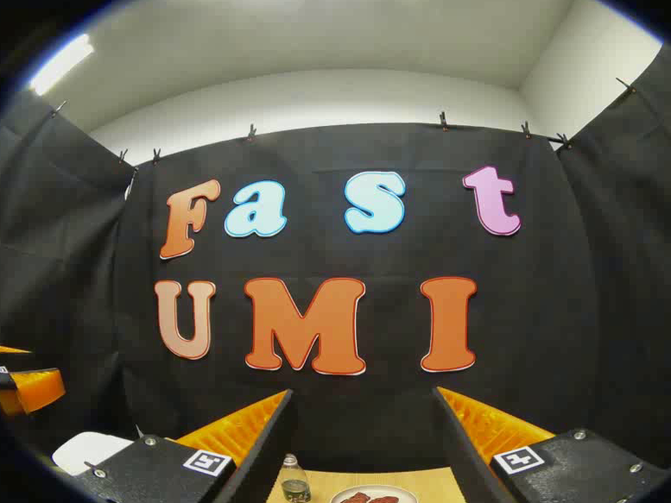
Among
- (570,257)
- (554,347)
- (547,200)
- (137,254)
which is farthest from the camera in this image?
(137,254)

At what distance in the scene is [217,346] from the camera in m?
0.801

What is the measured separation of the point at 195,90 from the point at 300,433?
117.05 inches

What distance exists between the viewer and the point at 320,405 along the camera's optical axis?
2.265 feet

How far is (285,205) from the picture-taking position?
90.8 cm

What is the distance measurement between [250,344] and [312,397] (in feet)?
0.853

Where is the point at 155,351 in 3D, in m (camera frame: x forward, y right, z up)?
(0.836, -0.708, -0.416)

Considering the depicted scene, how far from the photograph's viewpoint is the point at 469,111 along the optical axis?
5.495ft

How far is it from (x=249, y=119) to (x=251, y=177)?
45.14 inches

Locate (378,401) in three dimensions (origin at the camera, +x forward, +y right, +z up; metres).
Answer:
(0.667, 0.114, -0.480)

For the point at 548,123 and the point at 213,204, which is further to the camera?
the point at 548,123

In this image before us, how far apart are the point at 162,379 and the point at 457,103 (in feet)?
8.569

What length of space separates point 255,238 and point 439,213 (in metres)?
0.601

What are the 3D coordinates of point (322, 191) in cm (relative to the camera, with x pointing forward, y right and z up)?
(90.1, -4.5, 22.8)

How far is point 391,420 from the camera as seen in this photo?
25.20 inches

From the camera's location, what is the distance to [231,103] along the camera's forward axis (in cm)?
183.8

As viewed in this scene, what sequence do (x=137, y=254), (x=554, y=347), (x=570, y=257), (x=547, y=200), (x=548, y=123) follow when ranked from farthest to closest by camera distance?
(x=548, y=123) > (x=137, y=254) > (x=547, y=200) > (x=570, y=257) > (x=554, y=347)

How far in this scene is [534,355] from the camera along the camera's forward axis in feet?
2.022

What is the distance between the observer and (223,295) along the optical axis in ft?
2.782

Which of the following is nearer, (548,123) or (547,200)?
(547,200)

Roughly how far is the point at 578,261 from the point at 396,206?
2.216 ft

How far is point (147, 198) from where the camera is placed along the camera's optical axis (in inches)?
39.59

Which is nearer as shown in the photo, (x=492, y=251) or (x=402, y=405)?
(x=402, y=405)
